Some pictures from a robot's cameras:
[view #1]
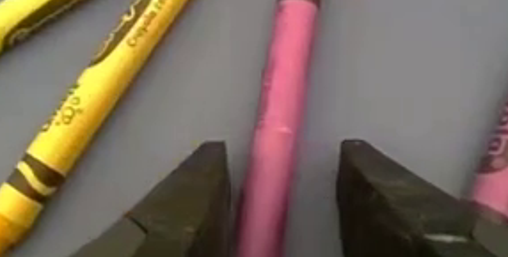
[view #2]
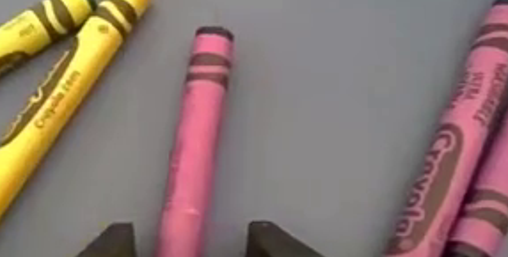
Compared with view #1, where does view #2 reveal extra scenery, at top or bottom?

Top

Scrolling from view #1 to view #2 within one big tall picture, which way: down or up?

Up

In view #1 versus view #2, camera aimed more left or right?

Left

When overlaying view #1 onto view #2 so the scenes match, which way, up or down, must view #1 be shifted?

Down

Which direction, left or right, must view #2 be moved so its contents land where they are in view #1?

Right

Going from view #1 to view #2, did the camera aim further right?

Yes

